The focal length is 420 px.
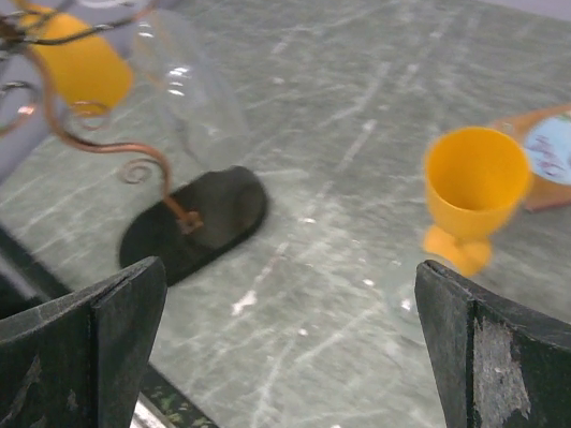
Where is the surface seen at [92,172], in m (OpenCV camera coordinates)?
(-0.308, -0.067, 0.688)

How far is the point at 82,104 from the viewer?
46.2 cm

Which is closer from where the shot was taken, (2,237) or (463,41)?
(463,41)

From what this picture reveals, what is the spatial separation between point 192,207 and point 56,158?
310 millimetres

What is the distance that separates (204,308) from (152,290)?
40.5cm

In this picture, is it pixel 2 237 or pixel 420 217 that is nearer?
pixel 420 217

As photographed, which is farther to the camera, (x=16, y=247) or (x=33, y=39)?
(x=16, y=247)

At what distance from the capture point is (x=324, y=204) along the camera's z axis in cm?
55.0

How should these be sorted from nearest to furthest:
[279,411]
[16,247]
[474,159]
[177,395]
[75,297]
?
1. [75,297]
2. [474,159]
3. [279,411]
4. [177,395]
5. [16,247]

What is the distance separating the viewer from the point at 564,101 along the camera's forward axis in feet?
1.723

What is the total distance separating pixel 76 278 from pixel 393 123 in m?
0.492

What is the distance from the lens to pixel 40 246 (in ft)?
2.120

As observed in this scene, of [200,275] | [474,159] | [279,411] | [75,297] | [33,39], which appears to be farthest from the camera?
[200,275]

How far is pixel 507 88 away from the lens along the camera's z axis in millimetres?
557

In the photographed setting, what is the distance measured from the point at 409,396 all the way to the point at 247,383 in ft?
0.577

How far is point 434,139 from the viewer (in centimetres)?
55.1

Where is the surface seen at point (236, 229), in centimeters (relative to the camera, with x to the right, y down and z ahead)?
(-6.2, 1.9, 54.7)

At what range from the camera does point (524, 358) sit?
0.240 ft

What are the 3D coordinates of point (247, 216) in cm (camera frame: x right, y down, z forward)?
(-4.9, 0.3, 55.1)

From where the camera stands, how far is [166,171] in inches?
18.56

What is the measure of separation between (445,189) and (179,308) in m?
0.349

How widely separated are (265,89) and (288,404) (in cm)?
46.1

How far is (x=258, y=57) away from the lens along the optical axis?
0.712 meters
